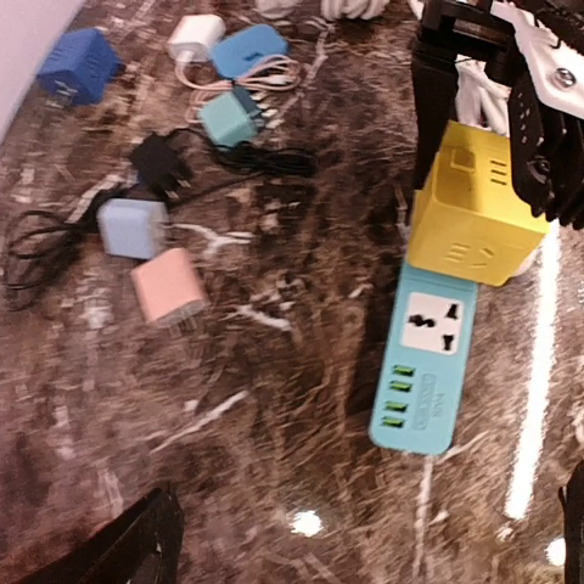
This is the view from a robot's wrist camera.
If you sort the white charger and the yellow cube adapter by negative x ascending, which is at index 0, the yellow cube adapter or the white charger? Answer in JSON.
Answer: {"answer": "the yellow cube adapter"}
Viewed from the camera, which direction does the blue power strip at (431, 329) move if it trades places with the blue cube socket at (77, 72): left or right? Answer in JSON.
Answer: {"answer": "left"}
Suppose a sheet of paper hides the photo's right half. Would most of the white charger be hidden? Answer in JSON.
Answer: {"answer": "no"}
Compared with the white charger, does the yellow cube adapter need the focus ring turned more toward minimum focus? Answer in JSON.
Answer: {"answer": "yes"}
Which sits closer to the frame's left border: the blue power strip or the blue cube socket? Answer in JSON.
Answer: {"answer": "the blue cube socket"}
